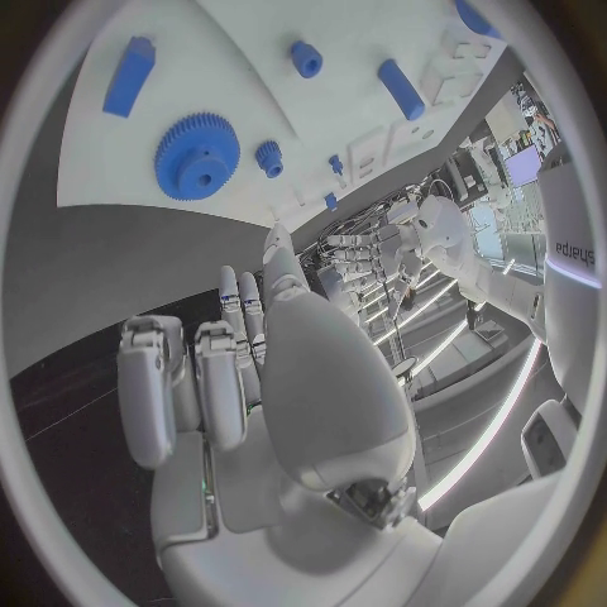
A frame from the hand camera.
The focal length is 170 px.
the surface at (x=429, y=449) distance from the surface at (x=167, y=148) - 362 cm
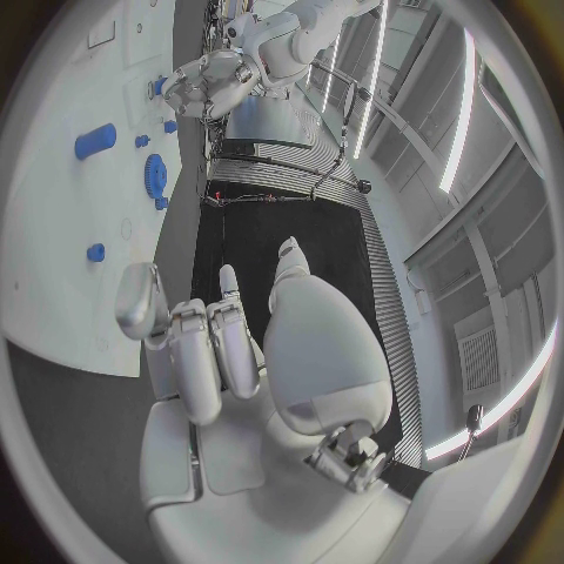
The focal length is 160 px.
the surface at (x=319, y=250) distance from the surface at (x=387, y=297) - 83 cm
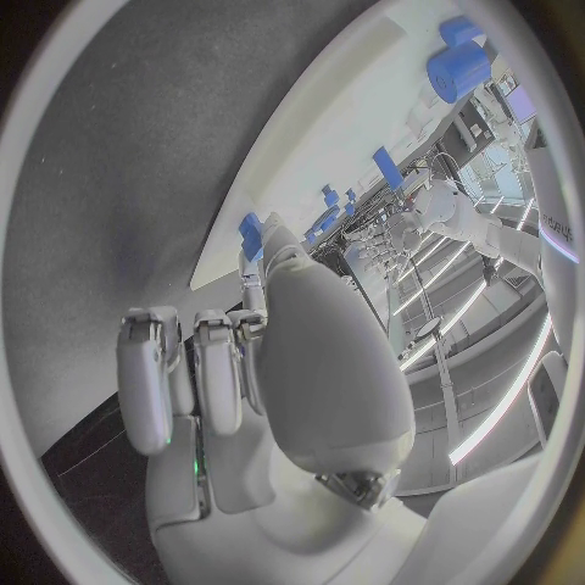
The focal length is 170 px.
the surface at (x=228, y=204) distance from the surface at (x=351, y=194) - 23 cm
